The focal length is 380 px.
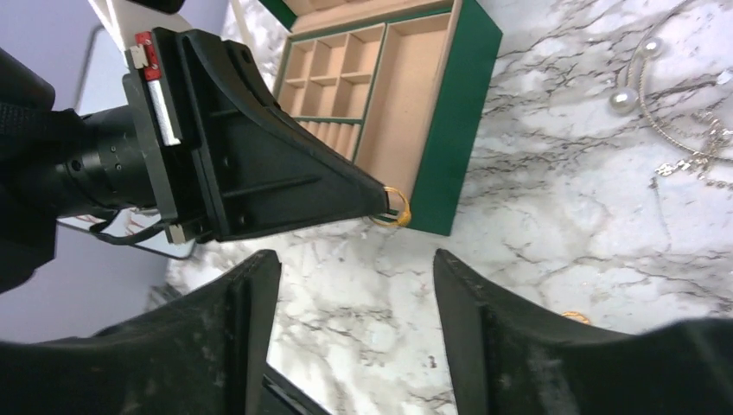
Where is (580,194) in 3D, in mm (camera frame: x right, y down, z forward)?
(138, -10, 243)

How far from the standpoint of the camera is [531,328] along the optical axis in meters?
0.07

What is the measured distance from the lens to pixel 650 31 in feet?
0.76

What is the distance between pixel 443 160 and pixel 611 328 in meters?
0.15

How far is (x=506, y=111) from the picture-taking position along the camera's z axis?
0.946ft

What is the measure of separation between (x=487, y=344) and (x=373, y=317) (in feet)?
0.90

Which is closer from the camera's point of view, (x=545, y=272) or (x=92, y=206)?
(x=92, y=206)

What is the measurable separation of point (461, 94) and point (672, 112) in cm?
12.9

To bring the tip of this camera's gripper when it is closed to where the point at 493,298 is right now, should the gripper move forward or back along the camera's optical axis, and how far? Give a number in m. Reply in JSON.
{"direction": "back", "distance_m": 0.057}

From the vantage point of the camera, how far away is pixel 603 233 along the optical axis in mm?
231

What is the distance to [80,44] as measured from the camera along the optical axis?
0.62 meters

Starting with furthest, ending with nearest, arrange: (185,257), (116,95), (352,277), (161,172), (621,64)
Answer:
(185,257) → (116,95) → (352,277) → (621,64) → (161,172)

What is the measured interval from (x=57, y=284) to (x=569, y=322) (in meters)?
0.81

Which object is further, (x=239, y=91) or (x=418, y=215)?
(x=418, y=215)

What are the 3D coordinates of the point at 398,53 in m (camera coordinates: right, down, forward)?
(0.025, -0.132, 0.315)

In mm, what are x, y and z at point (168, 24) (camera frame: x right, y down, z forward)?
(-100, -93, 186)

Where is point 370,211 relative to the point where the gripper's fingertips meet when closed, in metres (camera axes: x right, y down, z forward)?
(0.006, -0.018, 0.038)

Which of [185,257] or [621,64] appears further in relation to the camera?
[185,257]

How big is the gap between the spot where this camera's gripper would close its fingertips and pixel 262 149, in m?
0.08

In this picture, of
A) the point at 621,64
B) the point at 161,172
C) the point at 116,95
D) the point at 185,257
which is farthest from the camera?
the point at 185,257

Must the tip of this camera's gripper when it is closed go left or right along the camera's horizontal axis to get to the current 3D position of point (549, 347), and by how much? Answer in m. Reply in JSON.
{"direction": "right", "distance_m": 0.031}

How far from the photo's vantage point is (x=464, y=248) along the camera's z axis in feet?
0.96

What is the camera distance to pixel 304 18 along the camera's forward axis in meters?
0.40

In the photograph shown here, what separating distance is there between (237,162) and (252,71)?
0.05m

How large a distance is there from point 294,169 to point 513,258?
17.1 centimetres

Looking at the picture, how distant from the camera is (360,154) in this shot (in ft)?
1.02

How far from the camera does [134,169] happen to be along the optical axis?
0.606ft
